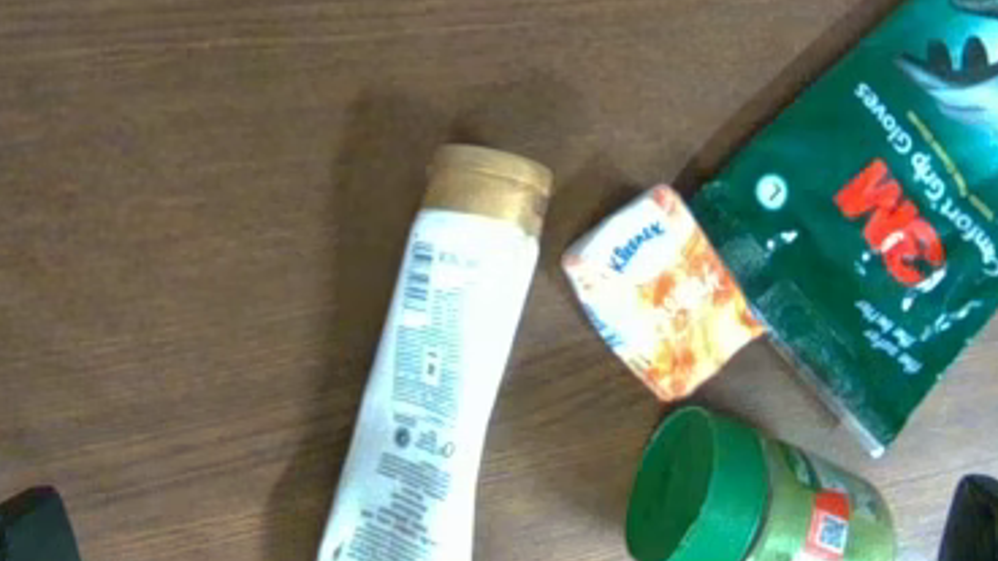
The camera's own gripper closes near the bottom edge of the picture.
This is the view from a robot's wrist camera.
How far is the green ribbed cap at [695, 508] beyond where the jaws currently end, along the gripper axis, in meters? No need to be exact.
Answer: 0.17 meters
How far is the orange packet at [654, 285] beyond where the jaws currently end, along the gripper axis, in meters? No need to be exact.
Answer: 0.24 meters
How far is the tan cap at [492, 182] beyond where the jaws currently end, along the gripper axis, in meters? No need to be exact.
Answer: 0.23 meters
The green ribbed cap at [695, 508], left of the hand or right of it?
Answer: right
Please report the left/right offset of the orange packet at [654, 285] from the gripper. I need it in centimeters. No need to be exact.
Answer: right by 6 centimeters
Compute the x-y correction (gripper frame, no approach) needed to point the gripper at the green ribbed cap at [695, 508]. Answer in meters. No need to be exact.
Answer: right by 0.07 meters / down by 0.16 meters
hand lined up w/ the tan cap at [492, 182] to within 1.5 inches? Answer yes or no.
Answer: no
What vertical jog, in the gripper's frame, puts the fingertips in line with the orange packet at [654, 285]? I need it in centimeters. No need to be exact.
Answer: down by 11 centimeters
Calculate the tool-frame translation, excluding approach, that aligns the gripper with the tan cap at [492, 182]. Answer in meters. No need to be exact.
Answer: left by 0.01 meters / down by 0.06 meters
